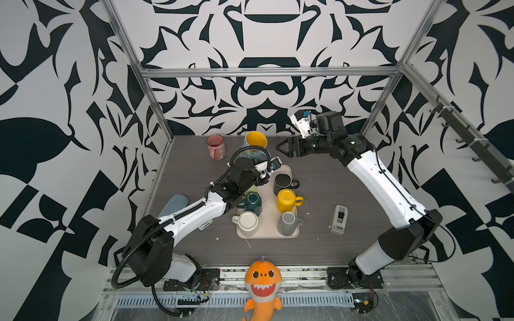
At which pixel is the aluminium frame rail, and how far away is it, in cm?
(144, 72), 94.3 cm
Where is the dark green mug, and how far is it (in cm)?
(252, 202), 83.8 cm
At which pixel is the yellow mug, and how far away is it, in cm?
(287, 201), 85.9 cm
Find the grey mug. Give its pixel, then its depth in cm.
(287, 224), 79.1 cm
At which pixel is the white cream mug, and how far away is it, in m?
(247, 221), 0.819 m
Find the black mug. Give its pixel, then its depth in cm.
(282, 181), 92.4 cm
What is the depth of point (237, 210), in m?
0.920
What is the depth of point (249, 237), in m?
0.843
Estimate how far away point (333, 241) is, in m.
0.845
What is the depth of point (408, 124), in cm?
90.6
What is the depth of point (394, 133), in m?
1.015
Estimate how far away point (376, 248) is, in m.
0.547
